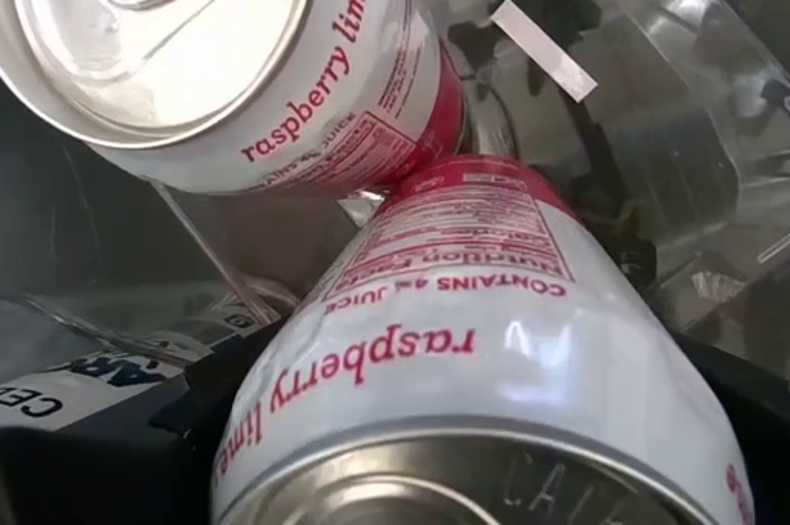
(1) If this image had been mistakenly mirrored left-to-right, on which side of the silver lid at (159, 43) would the can at (475, 392) appear, left or right?
Solution: left
(2) Imagine arms parked at each side of the frame. Which arm, right or left, would need to stretch more to reach the silver lid at (159, 43)?
Solution: right
(3) Would the can at (475, 392) need a longer hook than the silver lid at (159, 43) to pull it in to the camera?
Solution: no
